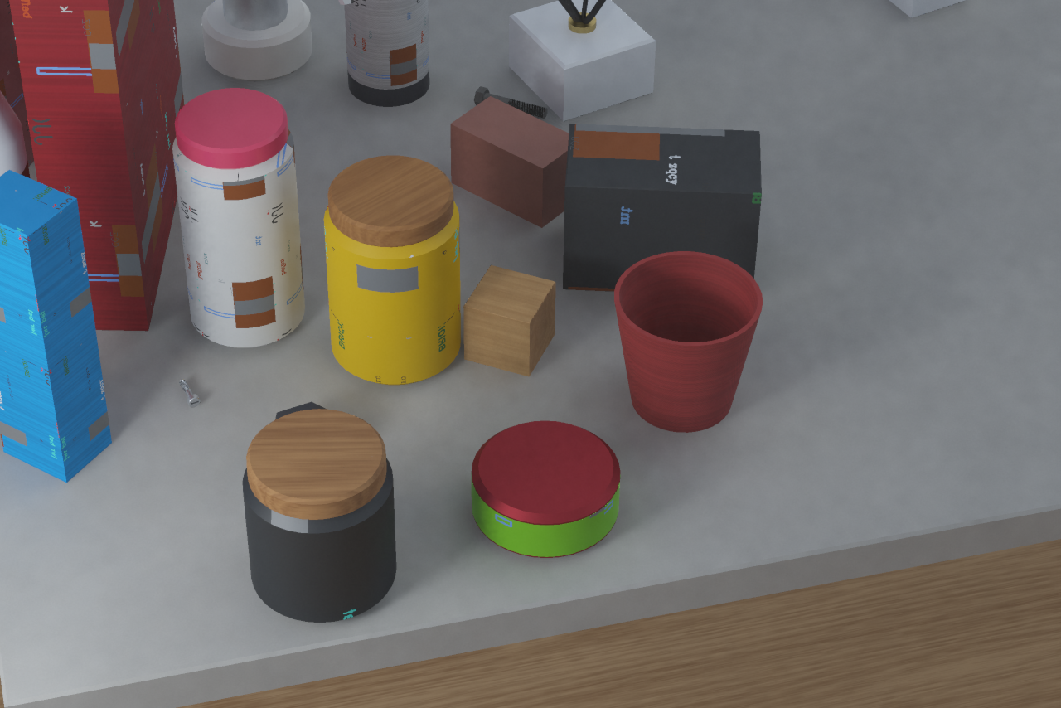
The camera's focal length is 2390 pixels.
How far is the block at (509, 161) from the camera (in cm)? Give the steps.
Actual size ≈ 6.4 cm
Opposite edges: (490, 202), (532, 116)
Size in the image = sqrt((532 - 490)^2 + (202 - 116)^2) = 96 px
Depth = focal length * actual size / size in the image = 2390 * 6.4 / 96 = 159.3 cm
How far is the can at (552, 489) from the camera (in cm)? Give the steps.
Actual size ≈ 8.3 cm
Opposite edges: (472, 489), (619, 489)
Size in the image = 619 - 472 = 147 px
Depth = focal length * actual size / size in the image = 2390 * 8.3 / 147 = 134.9 cm
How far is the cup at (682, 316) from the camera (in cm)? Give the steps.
Actual size ≈ 10.7 cm
Opposite edges: (649, 422), (702, 253)
Size in the image = sqrt((702 - 649)^2 + (422 - 253)^2) = 177 px
Depth = focal length * actual size / size in the image = 2390 * 10.7 / 177 = 144.5 cm
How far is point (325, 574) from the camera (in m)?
1.284
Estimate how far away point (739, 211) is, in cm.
148.8
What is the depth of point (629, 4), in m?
1.794
